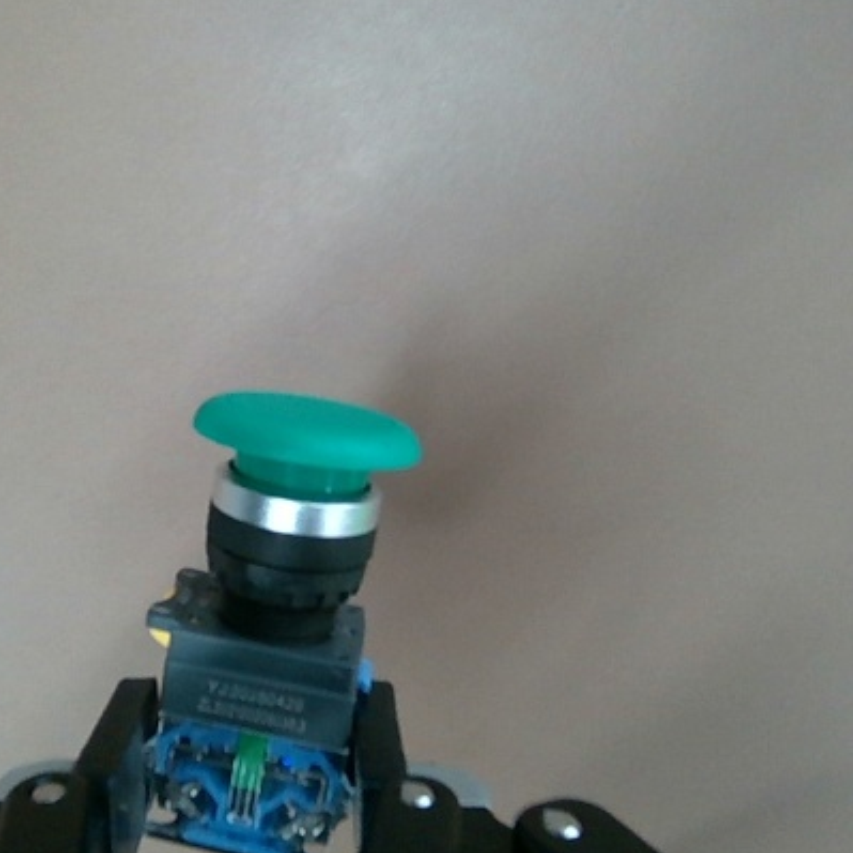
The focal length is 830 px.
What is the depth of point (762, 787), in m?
0.338
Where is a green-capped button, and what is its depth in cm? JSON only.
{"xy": [304, 447], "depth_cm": 13.7}
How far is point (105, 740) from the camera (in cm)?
13.4
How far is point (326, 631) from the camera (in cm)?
14.5
